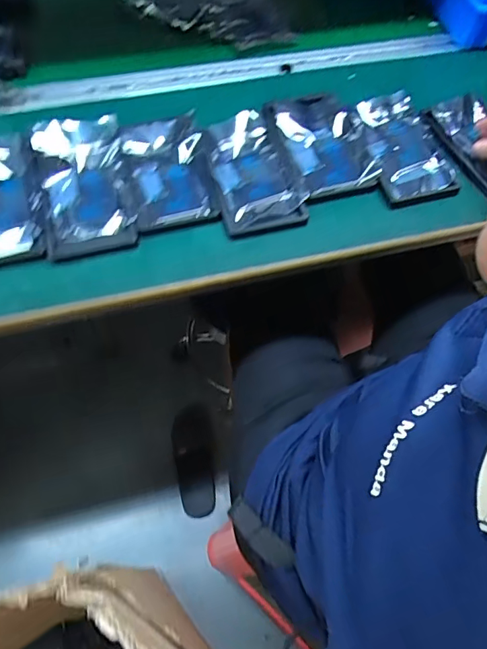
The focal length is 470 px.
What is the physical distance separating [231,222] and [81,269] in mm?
168

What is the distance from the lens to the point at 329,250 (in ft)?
1.71

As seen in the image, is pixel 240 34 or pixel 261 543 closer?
pixel 261 543

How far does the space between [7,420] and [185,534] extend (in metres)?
0.49

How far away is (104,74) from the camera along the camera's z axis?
624 mm

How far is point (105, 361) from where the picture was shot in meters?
1.15

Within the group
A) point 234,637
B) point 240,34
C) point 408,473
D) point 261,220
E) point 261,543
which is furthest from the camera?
point 234,637

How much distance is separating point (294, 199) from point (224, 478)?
2.419 feet

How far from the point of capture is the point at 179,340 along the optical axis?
1176 millimetres

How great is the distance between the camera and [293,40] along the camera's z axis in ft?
2.27

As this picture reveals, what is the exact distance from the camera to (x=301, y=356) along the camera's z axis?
2.020 feet

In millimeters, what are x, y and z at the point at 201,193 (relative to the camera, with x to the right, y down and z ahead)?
(-47, -147, 533)

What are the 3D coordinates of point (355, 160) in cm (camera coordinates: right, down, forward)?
(13.3, -19.5, 56.4)

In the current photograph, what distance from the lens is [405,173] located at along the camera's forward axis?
0.56 m

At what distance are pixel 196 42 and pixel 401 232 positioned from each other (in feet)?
1.33

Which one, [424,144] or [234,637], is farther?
[234,637]

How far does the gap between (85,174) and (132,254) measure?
0.392 ft

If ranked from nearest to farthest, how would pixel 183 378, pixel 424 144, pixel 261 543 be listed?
pixel 261 543
pixel 424 144
pixel 183 378

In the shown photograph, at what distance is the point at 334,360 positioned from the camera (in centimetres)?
62.4

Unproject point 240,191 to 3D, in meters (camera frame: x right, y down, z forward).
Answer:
(-0.003, -0.153, 0.543)

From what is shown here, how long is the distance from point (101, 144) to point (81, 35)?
8.83 inches

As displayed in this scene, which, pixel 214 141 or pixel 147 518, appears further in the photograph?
pixel 147 518

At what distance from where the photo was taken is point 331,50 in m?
0.68
